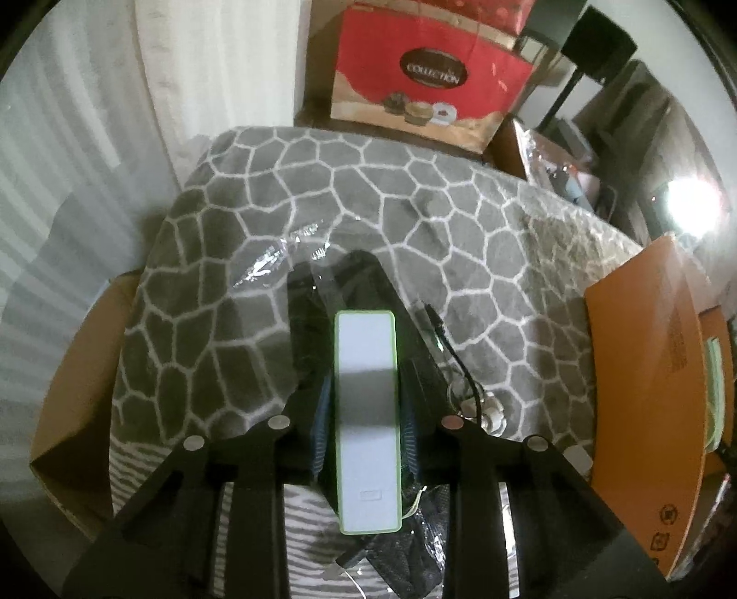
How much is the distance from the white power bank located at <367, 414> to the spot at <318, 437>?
2.7 cm
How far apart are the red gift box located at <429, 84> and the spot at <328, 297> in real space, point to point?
44.8 cm
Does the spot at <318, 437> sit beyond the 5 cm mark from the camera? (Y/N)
Y
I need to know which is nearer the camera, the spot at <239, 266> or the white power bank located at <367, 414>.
The white power bank located at <367, 414>
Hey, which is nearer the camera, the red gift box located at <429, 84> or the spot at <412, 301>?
The spot at <412, 301>
